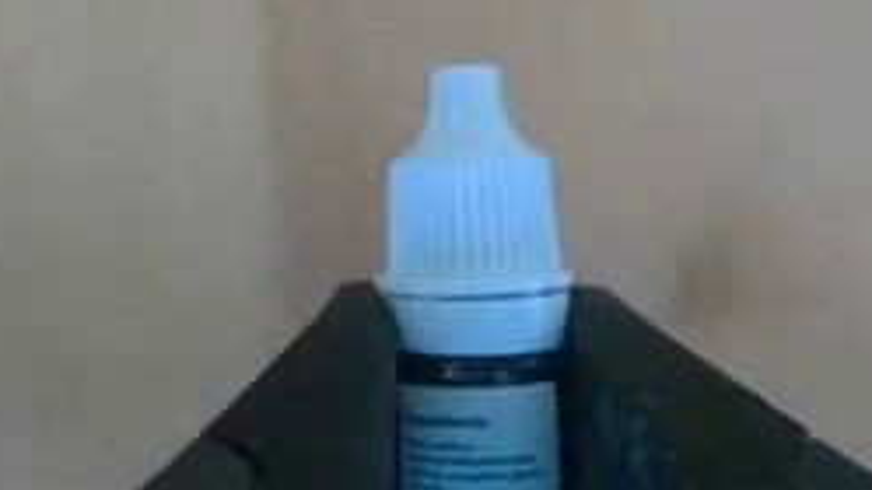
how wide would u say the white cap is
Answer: 14 millimeters
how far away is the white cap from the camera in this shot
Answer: 97 millimeters
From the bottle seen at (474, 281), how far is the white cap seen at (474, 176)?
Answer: 9 millimeters
